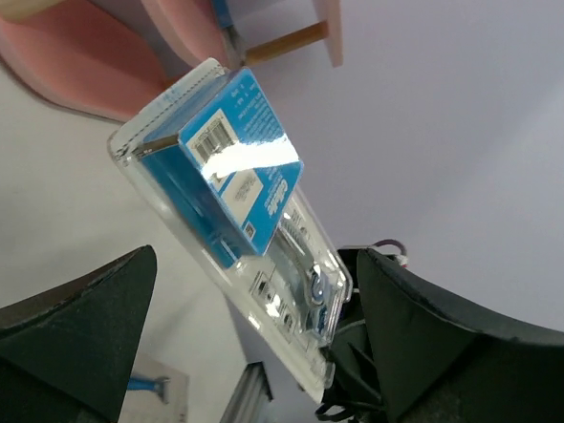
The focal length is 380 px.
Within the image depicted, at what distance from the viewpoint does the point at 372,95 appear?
0.744 m

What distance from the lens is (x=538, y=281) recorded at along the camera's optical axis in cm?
74.0

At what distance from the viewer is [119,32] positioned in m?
0.602

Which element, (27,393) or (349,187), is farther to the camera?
(349,187)

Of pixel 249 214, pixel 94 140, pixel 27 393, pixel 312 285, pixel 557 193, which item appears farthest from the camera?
pixel 557 193

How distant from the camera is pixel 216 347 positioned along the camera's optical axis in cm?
69.9

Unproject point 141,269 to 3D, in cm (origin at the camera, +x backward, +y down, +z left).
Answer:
(-12.9, 2.0, 4.9)

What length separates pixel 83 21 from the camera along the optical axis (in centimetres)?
51.0

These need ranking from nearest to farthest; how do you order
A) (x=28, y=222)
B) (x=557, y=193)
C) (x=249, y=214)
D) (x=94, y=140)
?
1. (x=249, y=214)
2. (x=28, y=222)
3. (x=94, y=140)
4. (x=557, y=193)

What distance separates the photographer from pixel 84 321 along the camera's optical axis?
90mm

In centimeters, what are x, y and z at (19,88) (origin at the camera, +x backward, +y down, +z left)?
(-40.4, -13.7, 29.2)

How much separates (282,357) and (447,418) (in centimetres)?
13.6

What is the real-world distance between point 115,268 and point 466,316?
3.76 inches

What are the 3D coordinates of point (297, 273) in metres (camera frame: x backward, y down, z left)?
(-0.228, 0.037, -0.009)

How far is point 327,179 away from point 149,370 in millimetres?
497

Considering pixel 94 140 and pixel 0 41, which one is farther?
pixel 94 140

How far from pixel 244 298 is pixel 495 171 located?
699 mm

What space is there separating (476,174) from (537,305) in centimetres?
28.6

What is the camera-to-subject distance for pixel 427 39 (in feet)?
2.339

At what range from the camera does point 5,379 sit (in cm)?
6.3

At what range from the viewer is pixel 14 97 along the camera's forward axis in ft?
1.295

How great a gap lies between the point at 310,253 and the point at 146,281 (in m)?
0.119

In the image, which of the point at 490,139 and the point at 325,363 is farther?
the point at 490,139
